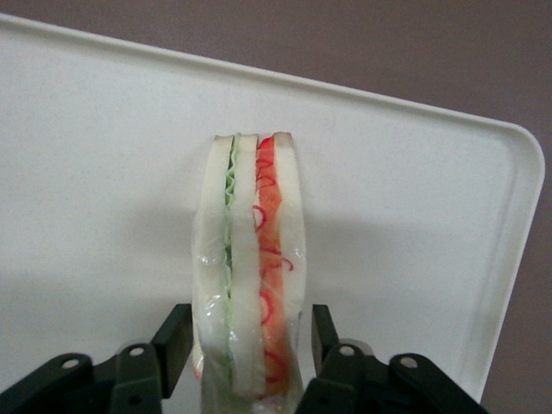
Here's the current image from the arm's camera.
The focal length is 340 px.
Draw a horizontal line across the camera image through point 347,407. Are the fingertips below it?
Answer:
No.
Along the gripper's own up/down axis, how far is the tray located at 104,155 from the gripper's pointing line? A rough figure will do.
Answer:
Up by 3 inches.
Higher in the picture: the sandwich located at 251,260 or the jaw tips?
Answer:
The sandwich located at 251,260.
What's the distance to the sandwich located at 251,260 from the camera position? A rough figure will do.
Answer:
~6 inches.
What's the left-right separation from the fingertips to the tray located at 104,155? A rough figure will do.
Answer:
Left by 3 inches.
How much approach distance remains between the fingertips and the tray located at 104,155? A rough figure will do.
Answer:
~2 inches.
